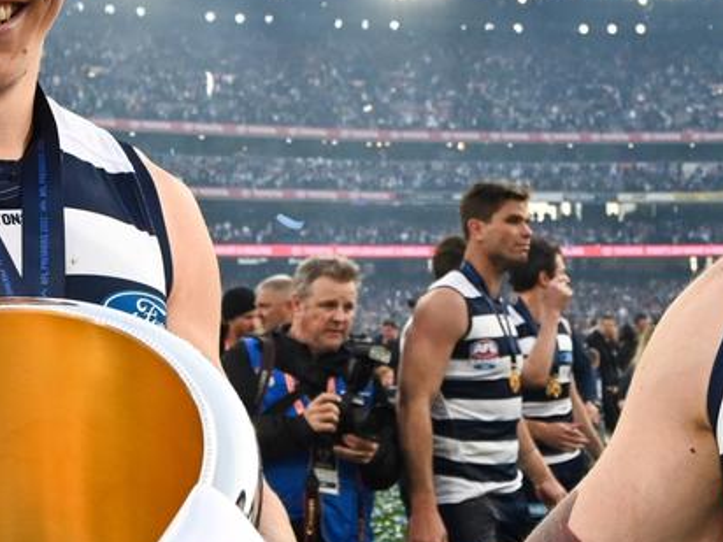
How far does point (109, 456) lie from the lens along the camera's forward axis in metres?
1.39

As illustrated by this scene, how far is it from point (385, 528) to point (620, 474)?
36.5 ft

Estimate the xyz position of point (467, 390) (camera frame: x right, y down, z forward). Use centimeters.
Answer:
(59, 64, 684)

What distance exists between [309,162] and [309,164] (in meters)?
0.09

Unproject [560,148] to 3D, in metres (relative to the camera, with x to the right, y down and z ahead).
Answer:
(7.92, -4.85, 48.97)

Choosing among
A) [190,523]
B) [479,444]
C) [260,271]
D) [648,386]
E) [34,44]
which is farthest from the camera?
[260,271]

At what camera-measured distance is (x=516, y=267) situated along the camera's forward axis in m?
7.54

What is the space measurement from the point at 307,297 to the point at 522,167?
4288 centimetres

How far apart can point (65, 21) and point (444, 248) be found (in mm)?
39912

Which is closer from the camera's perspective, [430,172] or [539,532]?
[539,532]

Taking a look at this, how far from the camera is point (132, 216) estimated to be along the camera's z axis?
259cm

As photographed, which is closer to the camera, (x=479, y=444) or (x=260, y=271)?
(x=479, y=444)

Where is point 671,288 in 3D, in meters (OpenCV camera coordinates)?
(11.42, 0.70, 45.26)

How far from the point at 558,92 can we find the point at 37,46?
160 ft

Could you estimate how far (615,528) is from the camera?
72.3 inches

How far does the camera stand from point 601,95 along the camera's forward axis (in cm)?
4967

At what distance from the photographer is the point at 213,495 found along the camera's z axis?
1142 mm

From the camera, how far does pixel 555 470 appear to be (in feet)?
26.0

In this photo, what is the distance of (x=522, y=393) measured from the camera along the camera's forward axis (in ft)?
24.7

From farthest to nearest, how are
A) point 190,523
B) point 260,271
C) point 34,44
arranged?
point 260,271 > point 34,44 > point 190,523

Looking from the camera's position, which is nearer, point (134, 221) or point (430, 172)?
point (134, 221)

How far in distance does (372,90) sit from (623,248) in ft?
38.9

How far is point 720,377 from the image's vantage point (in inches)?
70.1
